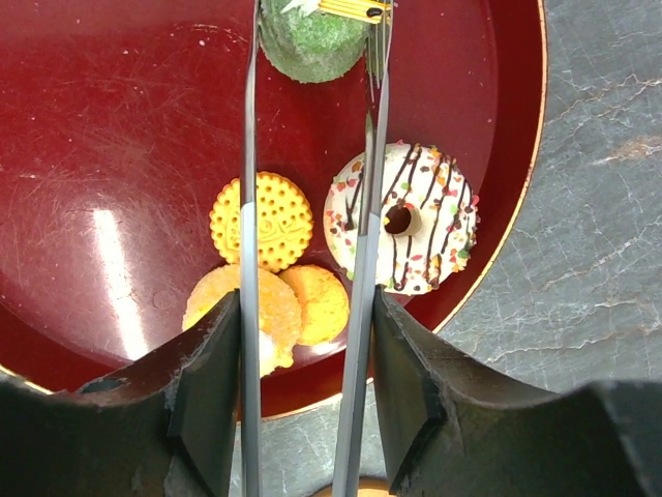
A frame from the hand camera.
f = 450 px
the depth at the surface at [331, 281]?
220 mm
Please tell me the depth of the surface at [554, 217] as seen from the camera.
239 mm
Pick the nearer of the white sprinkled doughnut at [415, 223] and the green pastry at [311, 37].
The green pastry
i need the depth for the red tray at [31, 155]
200 mm
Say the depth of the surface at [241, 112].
207 mm
